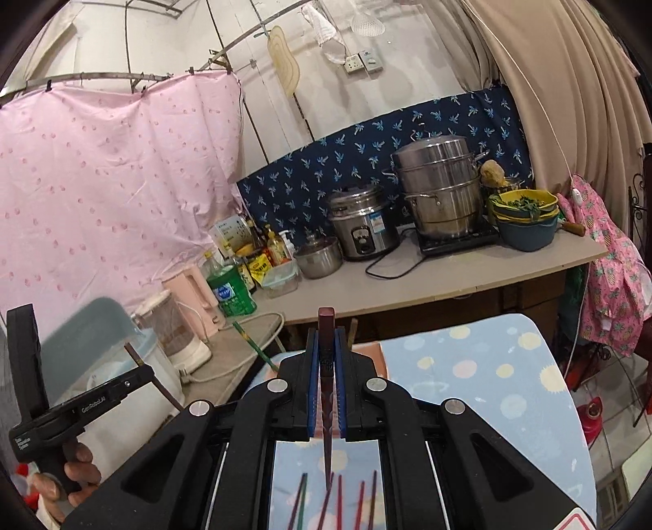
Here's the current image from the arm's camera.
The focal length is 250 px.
A string stretched from the spot at pixel (365, 177) to the spot at pixel (279, 208) would measure 18.8 inches.
A string stretched from the spot at pixel (449, 167) to the spot at pixel (466, 95) would measure 20.9 inches.
A string stretched from the spot at pixel (170, 152) to the spot at pixel (212, 85) would measure 17.4 inches.
